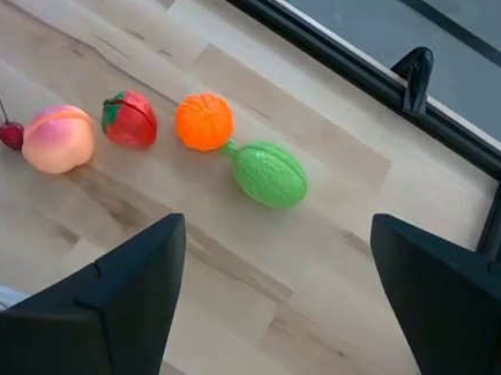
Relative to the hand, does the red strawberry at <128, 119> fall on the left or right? Left.
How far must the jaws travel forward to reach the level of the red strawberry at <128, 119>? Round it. 0.20 metres.
